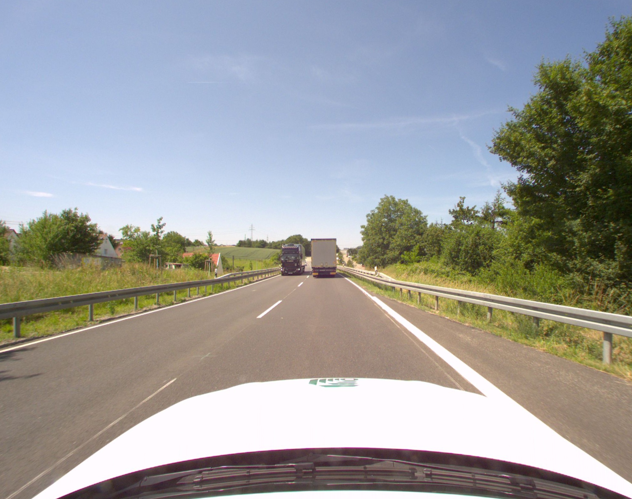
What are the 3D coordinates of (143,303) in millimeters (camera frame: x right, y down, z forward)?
(-7193, 2259, 12984)

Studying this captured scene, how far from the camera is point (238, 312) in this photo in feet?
32.6

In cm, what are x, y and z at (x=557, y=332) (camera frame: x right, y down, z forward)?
(464, 158, 555)

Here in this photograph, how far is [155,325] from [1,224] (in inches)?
2539

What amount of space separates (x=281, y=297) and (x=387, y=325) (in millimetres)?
7411

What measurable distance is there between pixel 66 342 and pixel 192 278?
15.8 meters

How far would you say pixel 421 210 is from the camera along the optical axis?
45356mm

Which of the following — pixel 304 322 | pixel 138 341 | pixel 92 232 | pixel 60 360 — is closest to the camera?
pixel 60 360

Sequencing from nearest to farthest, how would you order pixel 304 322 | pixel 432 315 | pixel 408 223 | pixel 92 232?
pixel 304 322, pixel 432 315, pixel 92 232, pixel 408 223

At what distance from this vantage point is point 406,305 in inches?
430

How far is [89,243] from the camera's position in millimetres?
29865

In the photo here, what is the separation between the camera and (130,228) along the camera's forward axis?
128 feet

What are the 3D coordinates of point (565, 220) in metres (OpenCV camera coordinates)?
(7.63, -0.88, 8.97)

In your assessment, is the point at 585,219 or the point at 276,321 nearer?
the point at 276,321

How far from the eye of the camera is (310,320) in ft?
27.0

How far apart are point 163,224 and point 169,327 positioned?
14.0 meters

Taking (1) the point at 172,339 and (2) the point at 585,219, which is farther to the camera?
(2) the point at 585,219

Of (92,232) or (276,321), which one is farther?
(92,232)

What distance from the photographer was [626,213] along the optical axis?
24.6 ft

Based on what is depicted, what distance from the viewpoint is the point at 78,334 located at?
7325 millimetres

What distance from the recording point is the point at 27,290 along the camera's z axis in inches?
374

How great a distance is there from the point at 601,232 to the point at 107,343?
1264 cm

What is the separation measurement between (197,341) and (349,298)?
26.3 feet
